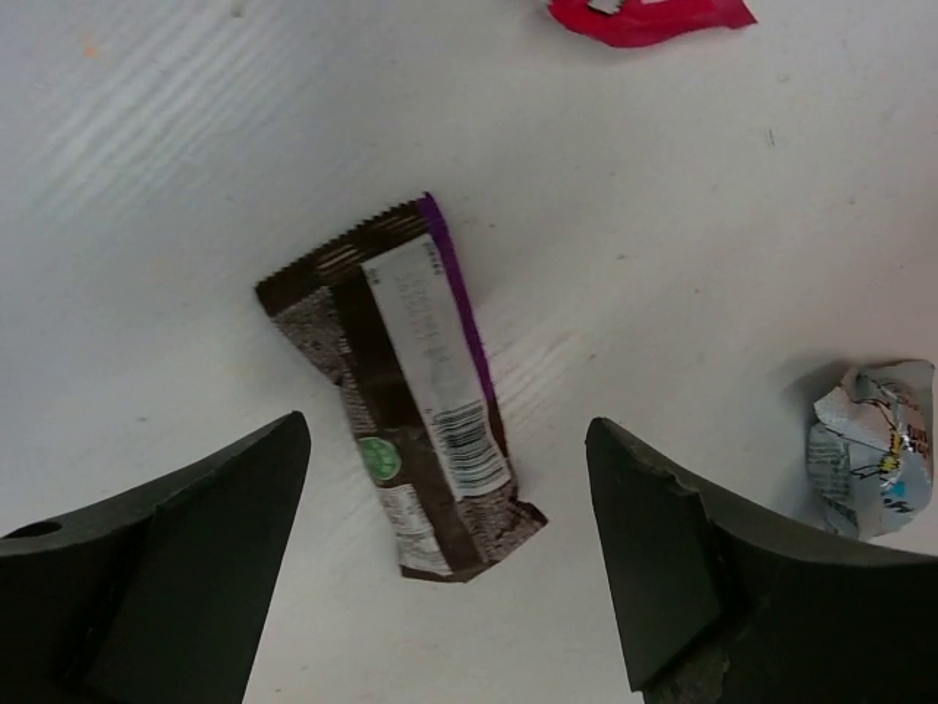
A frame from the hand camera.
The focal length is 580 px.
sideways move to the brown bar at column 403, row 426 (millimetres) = left by 14
